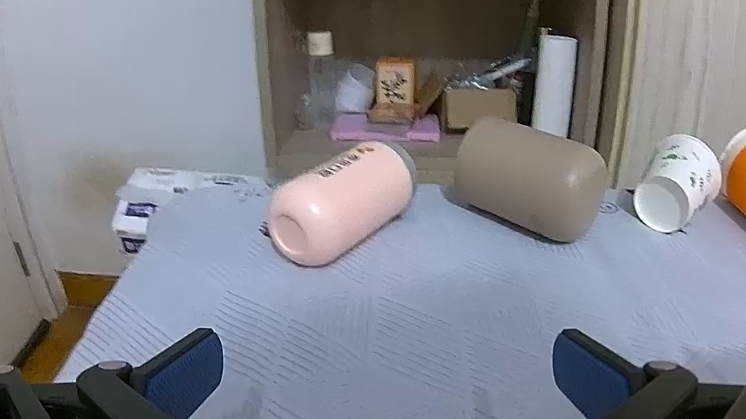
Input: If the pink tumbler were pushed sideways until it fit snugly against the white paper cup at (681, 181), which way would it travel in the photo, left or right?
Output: right
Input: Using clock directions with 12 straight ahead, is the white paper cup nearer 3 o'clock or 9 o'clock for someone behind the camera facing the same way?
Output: 3 o'clock
